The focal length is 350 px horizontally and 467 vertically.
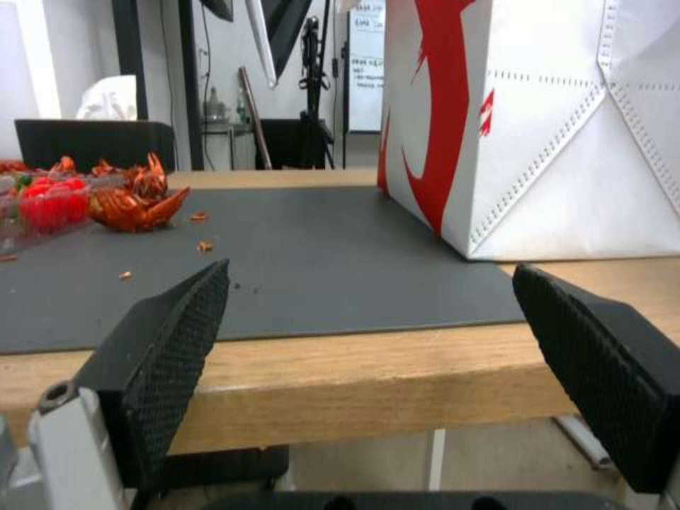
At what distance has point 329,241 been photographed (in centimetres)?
27.4

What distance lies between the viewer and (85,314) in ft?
0.579

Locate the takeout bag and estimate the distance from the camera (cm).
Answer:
(538,129), 21.4 cm

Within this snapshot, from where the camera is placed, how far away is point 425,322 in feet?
0.529

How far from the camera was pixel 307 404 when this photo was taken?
4.99 inches

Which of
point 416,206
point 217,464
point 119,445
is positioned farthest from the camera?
point 217,464

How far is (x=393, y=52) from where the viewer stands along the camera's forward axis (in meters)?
0.362

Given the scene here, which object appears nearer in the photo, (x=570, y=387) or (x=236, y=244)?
(x=570, y=387)

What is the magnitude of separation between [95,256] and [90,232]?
0.069 meters

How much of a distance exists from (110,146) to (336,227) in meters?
0.544

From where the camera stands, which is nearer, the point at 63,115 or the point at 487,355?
the point at 487,355

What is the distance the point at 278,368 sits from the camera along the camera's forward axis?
0.434ft

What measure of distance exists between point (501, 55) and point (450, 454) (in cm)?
119.1

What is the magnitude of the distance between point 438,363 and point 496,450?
129.4 cm

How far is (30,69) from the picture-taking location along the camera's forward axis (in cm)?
64.3

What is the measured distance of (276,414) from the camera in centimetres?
12.6

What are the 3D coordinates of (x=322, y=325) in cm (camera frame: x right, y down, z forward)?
(-0.8, 2.3, 15.8)

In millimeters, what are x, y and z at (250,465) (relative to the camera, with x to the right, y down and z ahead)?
(-290, 499, 1103)
